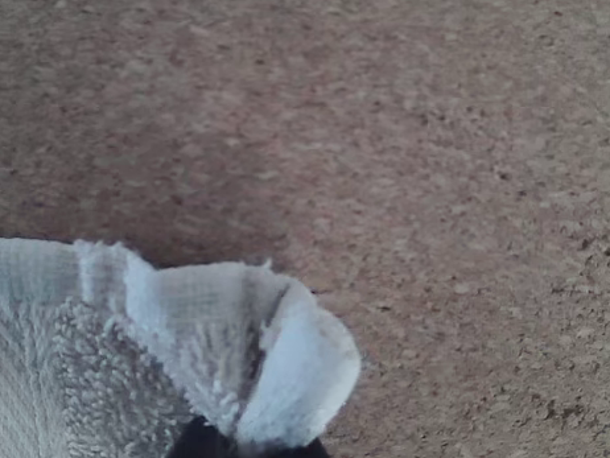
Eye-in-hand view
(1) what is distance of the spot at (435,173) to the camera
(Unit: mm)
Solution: approximately 94 millimetres
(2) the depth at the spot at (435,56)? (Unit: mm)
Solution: approximately 92 millimetres
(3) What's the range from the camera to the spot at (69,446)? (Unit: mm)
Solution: approximately 99 millimetres
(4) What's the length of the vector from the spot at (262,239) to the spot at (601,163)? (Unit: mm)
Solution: approximately 49 millimetres
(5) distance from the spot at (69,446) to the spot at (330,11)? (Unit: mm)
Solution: approximately 72 millimetres
